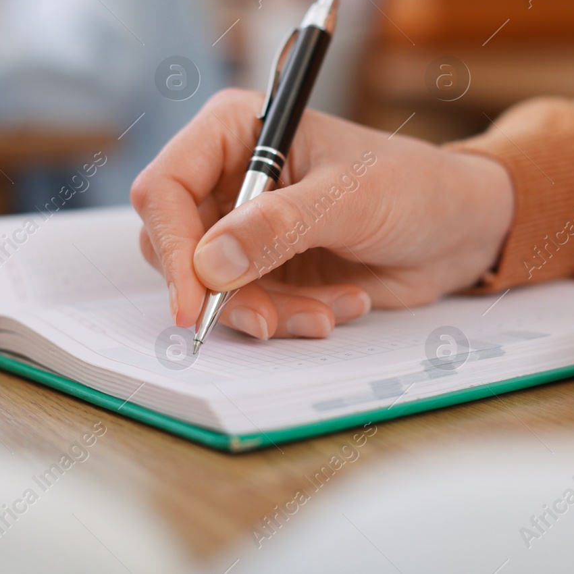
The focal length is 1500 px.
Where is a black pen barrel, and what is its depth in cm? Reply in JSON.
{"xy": [290, 101], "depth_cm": 50.6}
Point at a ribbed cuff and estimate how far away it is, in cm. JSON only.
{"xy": [544, 188], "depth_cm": 56.9}
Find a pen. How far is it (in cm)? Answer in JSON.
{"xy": [280, 123], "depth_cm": 50.2}
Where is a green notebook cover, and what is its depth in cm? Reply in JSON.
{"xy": [181, 426], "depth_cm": 42.3}
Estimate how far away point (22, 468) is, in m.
0.412
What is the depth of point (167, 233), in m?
0.489
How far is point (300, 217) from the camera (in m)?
0.475
